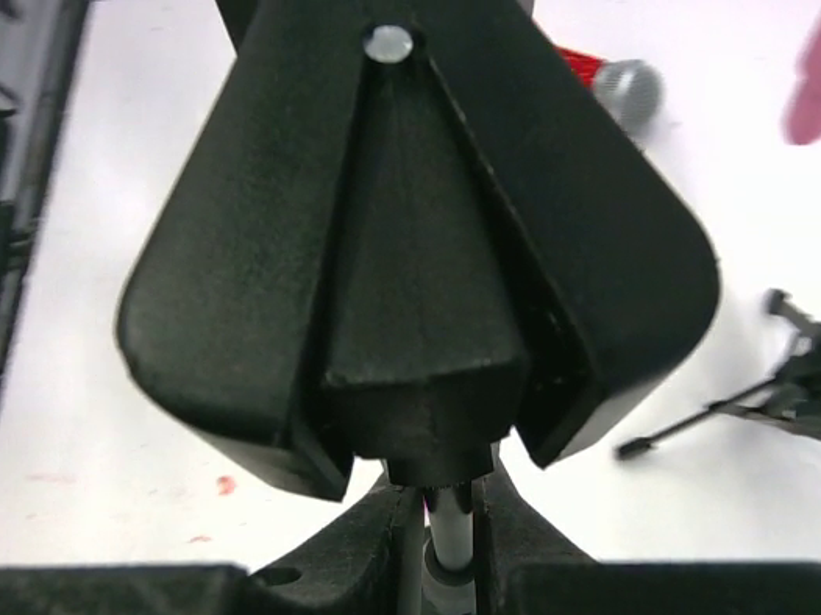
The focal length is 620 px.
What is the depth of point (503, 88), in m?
0.07
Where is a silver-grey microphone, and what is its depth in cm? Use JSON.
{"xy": [625, 86], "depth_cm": 44.6}
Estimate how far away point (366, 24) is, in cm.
7.2
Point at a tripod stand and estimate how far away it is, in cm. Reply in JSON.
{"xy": [820, 378], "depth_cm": 30.1}
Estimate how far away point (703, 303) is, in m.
0.06
